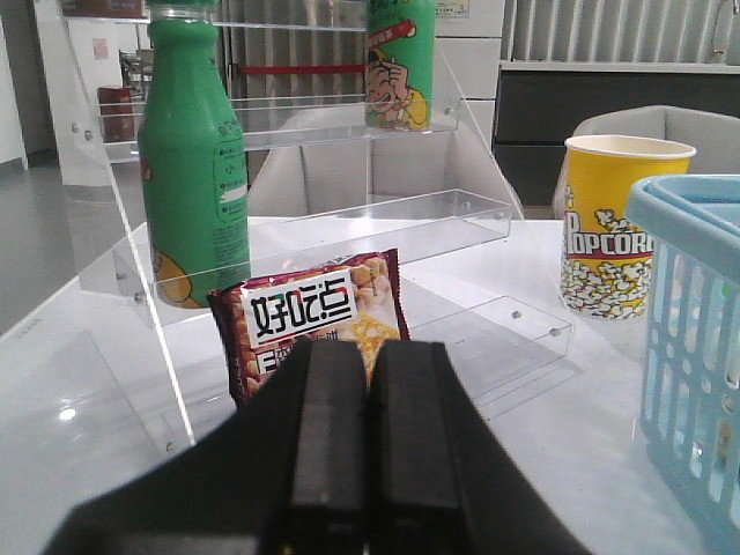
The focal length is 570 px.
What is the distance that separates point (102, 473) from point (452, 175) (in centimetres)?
81.6

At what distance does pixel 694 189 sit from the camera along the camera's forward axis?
0.386m

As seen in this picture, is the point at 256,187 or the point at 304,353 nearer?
the point at 304,353

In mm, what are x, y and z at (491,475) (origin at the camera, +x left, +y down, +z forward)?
(-16, 29, 74)

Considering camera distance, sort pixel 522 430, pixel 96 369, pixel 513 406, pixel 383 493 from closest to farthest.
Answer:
pixel 383 493, pixel 522 430, pixel 513 406, pixel 96 369

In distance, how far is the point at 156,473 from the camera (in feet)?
0.218

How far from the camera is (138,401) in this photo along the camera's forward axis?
0.452 metres

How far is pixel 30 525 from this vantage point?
1.091 ft

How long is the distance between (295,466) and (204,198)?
30.4 centimetres

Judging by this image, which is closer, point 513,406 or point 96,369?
point 513,406

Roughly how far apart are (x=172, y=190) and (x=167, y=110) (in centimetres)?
4.8

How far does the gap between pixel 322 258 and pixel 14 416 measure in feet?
0.865

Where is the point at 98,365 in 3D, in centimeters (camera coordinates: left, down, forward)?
(23.8, 10.0, 50.0)

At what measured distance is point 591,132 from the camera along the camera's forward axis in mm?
1120

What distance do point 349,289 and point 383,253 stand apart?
0.044 meters

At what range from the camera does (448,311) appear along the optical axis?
0.616 metres

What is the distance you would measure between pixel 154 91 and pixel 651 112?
105.8cm

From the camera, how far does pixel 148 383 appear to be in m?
0.477

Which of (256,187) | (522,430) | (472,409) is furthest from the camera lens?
(256,187)

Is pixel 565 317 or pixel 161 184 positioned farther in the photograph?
pixel 565 317

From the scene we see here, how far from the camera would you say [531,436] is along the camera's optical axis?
41.9 cm

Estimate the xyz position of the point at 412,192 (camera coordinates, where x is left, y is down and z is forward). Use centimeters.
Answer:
(-8.2, -11.7, 111.9)

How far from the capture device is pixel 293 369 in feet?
0.324
